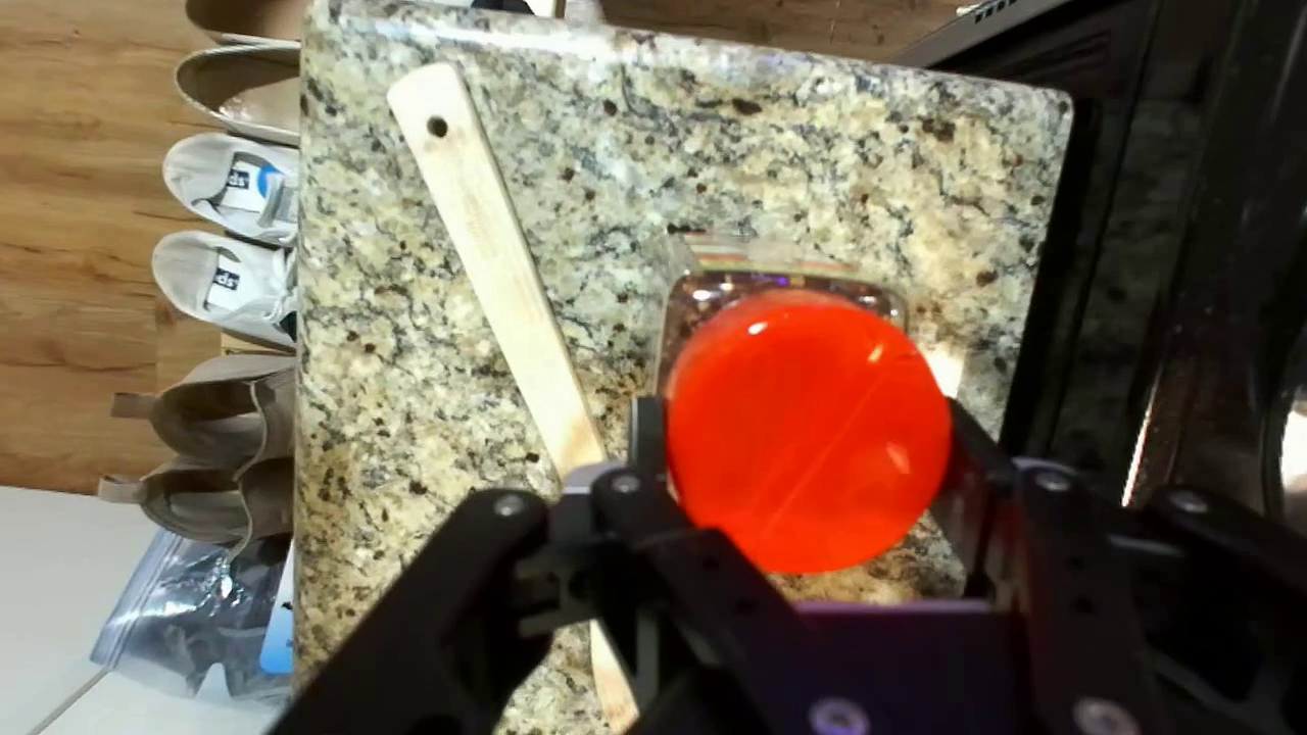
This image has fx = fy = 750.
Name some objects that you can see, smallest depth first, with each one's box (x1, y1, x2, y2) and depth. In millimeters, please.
- wooden spatula: [387, 63, 636, 732], 259 mm
- beige flat shoe: [175, 43, 300, 147], 614 mm
- white sneaker: [163, 133, 299, 247], 620 mm
- beige flat shoe: [110, 354, 296, 478], 626 mm
- beige flat shoe: [97, 457, 293, 555], 630 mm
- clear plastic bag: [91, 531, 290, 706], 631 mm
- white sneaker: [152, 231, 296, 349], 644 mm

